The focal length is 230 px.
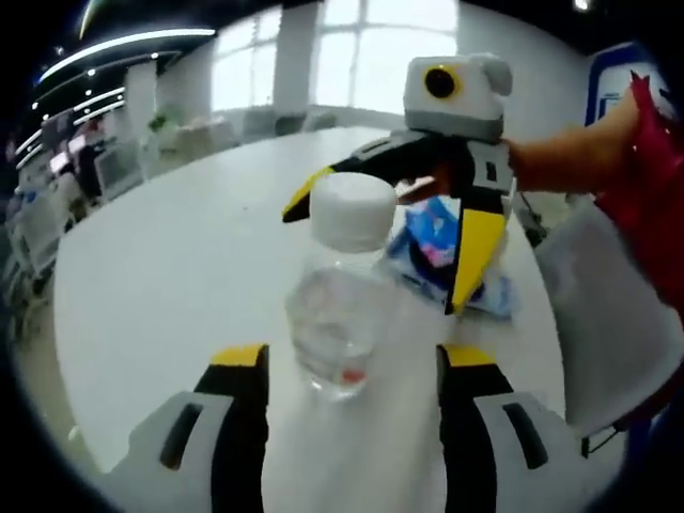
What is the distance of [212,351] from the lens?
182mm

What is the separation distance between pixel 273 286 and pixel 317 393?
0.143m

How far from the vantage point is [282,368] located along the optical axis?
0.605 feet

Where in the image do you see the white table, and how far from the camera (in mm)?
[160,278], 242 mm

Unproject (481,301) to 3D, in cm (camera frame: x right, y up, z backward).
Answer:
(18.0, -7.0, -26.9)

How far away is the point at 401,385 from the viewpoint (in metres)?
0.182

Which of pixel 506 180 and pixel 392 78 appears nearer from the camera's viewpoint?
pixel 506 180

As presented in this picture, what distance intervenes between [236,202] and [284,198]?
108mm

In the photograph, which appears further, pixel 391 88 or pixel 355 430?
pixel 391 88

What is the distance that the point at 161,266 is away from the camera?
0.852ft

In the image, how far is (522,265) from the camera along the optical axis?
0.359 meters

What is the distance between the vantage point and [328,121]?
2536mm

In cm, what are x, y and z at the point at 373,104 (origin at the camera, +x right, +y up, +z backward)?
(26.8, 171.0, -224.2)

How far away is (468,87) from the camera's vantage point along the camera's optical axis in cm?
10.4

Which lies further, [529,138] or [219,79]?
[219,79]

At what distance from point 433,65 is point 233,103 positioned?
164.92 inches

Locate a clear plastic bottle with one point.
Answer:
(337, 331)

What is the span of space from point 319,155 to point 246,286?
2.248 ft

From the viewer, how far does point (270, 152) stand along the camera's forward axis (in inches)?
32.74
